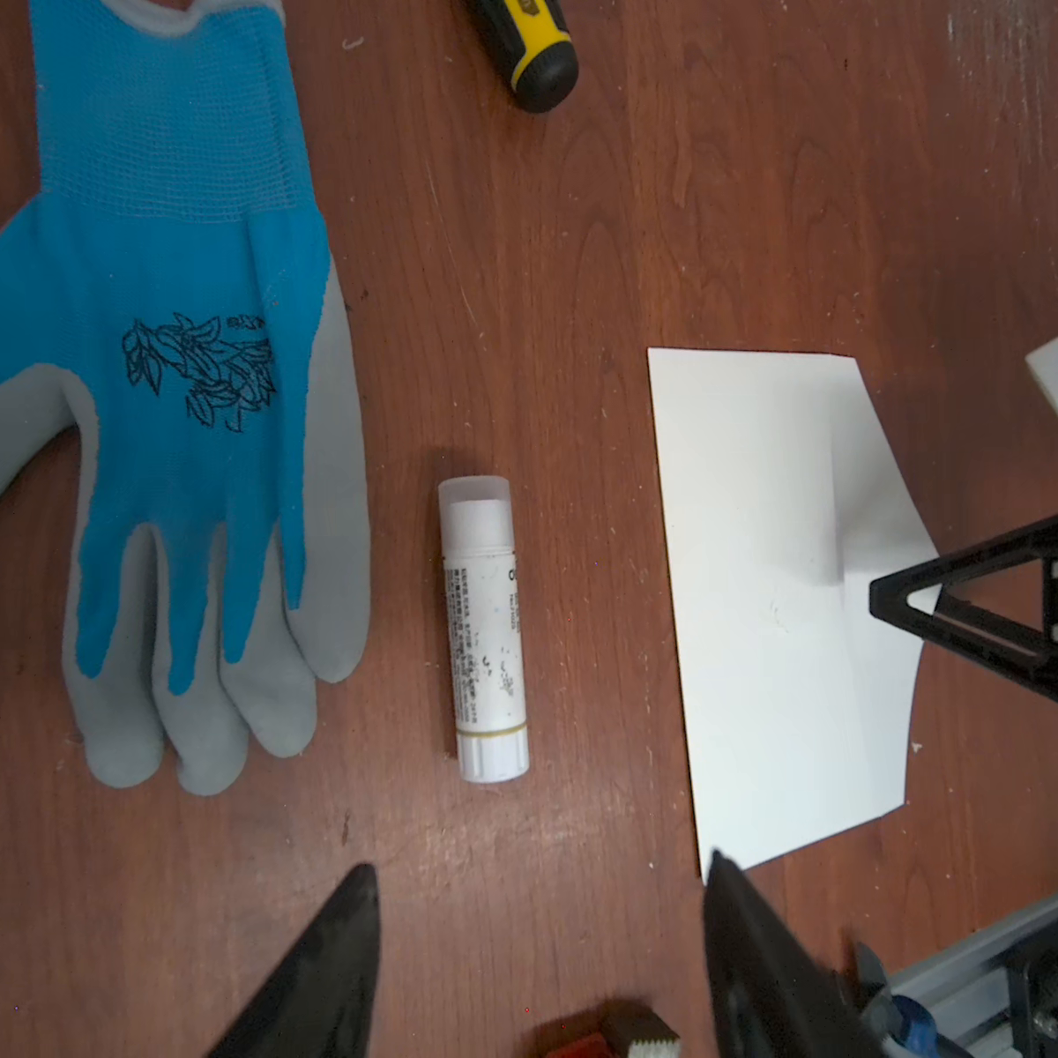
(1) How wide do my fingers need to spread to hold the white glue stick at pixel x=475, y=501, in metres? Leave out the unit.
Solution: 0.024
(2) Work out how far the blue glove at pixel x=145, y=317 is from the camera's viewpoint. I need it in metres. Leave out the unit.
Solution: 0.174
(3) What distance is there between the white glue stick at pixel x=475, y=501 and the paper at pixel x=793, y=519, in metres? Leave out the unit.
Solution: 0.170
